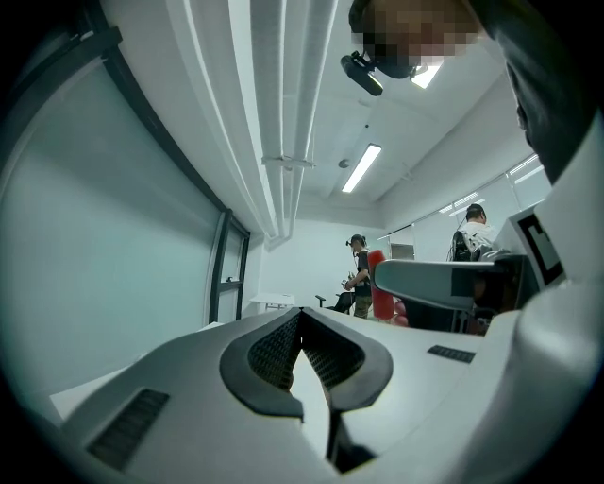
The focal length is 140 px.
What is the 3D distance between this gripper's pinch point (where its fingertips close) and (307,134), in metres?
1.007

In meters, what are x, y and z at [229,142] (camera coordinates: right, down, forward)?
(-0.503, -0.682, 0.843)

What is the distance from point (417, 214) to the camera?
2.645m

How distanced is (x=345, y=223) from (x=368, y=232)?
2.321 feet

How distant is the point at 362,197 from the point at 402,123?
94.37 inches

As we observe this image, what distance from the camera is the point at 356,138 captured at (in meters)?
2.053

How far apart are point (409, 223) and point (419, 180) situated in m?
1.030

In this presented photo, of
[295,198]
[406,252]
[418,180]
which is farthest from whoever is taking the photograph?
[406,252]

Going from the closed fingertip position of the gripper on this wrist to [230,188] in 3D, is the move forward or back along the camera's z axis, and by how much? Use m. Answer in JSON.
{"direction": "forward", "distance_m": 0.995}

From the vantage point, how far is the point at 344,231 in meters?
3.710

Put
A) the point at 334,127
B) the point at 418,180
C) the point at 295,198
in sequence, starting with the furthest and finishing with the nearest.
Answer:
the point at 418,180, the point at 334,127, the point at 295,198

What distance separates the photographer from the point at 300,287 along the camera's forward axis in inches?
128.07

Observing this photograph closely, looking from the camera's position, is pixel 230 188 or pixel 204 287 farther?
pixel 204 287

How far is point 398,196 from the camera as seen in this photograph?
3204 millimetres

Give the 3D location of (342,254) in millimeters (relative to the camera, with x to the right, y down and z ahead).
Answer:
(1057, 426, 3539)

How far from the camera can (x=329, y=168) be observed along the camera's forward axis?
9.341 feet

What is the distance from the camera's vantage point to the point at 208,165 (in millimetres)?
822

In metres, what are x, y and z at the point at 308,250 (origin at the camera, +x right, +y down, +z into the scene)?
(0.185, 0.296, 3.495)

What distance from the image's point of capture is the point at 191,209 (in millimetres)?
962

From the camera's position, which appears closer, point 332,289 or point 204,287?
point 204,287

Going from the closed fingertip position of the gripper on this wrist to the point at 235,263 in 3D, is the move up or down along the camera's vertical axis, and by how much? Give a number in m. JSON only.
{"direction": "down", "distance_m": 0.341}

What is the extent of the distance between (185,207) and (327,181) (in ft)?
10.010

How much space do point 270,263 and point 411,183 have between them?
3.866 m

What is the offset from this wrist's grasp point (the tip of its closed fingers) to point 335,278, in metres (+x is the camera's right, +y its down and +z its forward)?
(0.849, 0.939, 3.266)

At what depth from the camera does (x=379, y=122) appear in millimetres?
1712

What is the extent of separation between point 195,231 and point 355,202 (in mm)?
3963

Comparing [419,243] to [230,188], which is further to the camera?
[419,243]
